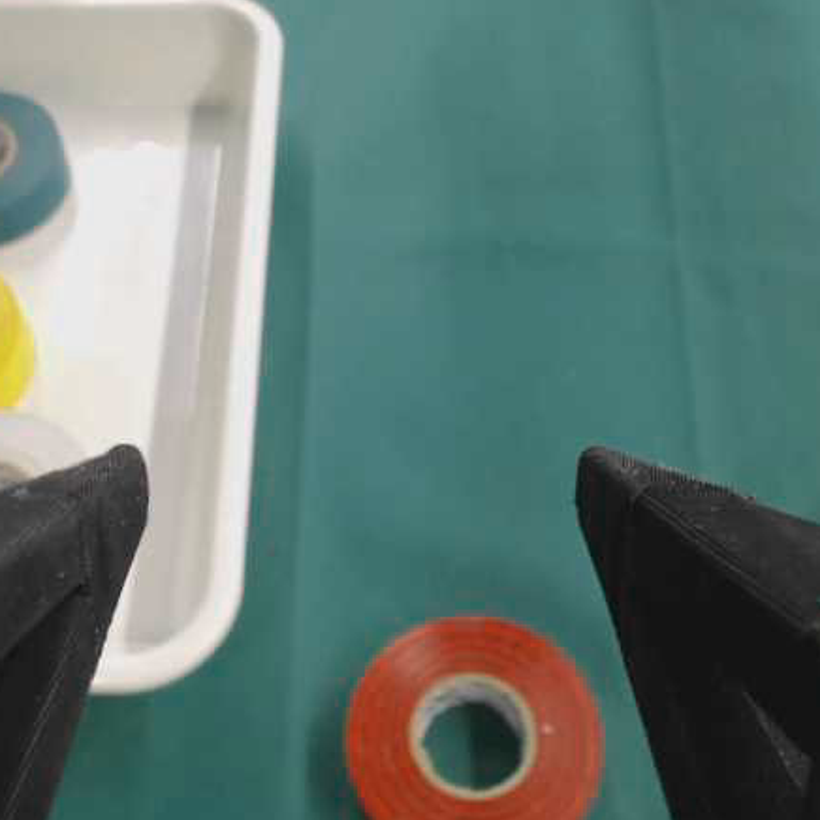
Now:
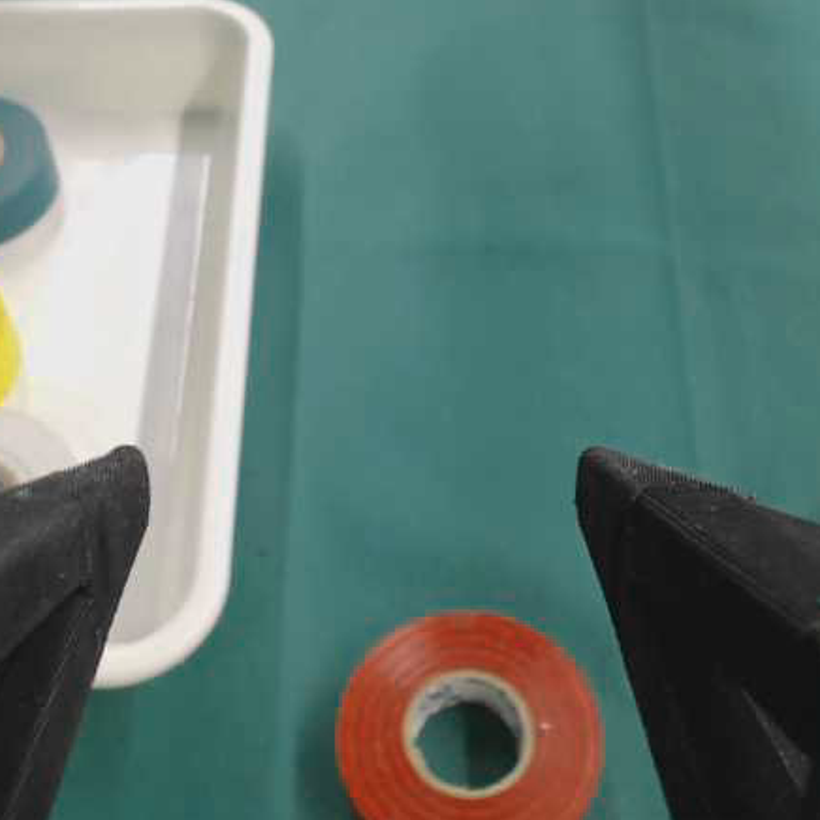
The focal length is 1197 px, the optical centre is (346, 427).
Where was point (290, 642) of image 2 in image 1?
[300, 642]
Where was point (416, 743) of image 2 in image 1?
[422, 744]
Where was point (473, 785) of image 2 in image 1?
[477, 786]
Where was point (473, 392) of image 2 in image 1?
[479, 393]
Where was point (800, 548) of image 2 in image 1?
on the gripper
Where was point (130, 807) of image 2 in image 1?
[146, 804]
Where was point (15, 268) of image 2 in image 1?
[29, 266]
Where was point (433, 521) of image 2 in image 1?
[440, 523]
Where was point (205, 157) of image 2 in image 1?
[216, 154]
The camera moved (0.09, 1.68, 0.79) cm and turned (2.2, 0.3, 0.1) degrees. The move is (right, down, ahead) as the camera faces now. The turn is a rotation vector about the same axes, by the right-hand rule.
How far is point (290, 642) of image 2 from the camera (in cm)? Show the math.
In image 1: (300, 642)
Lens distortion: small
Corrected for the turn = (300, 642) rotated by (-2.2, -0.3, -0.1) degrees = (294, 690)
Disparity in y = 690 - 642 = 48 px
Pixels from centre = 690 - 427 = 263 px
Depth = (focal length · move down - pixels from centre · move ahead) / disparity = (1197 · 1.68 - 263 · 0.79) / 48 = (2010.96 - 207.77) / 48 = 1803.19 / 48 = 37.6 cm
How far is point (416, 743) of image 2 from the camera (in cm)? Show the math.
In image 1: (422, 744)
Lens distortion: small
Corrected for the turn = (422, 744) rotated by (-2.2, -0.3, -0.1) degrees = (417, 793)
Disparity in y = 793 - 743 = 50 px
Pixels from centre = 793 - 427 = 366 px
Depth = (focal length · move down - pixels from centre · move ahead) / disparity = (1197 · 1.68 - 366 · 0.79) / 50 = (2010.96 - 289.14) / 50 = 1721.82 / 50 = 34.4 cm
